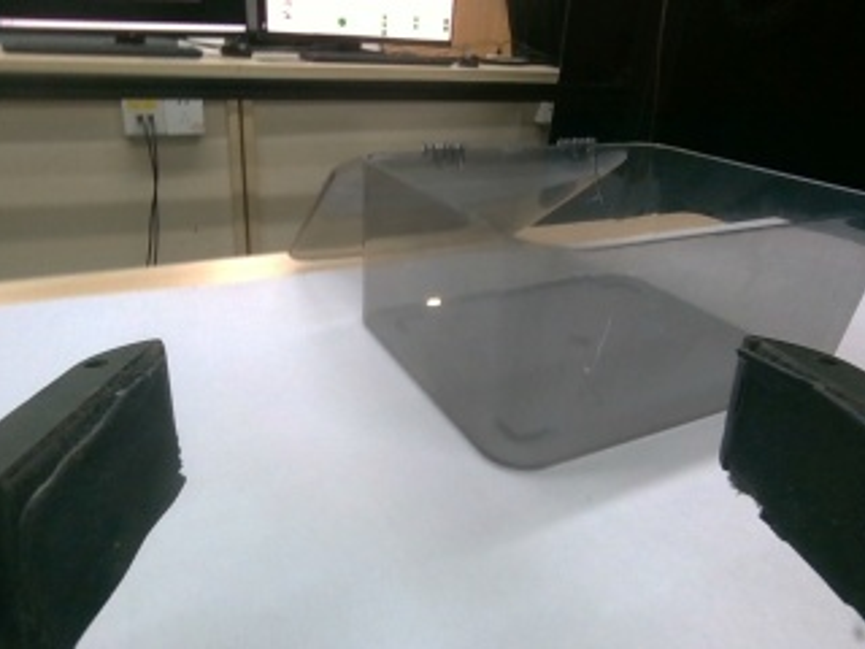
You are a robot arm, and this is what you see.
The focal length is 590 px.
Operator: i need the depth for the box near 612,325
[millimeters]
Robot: 230 mm
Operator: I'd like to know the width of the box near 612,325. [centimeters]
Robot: 25.7 cm
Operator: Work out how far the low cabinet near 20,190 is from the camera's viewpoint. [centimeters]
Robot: 124.9 cm
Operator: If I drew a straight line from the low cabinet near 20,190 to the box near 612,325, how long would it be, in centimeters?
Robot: 137.7 cm
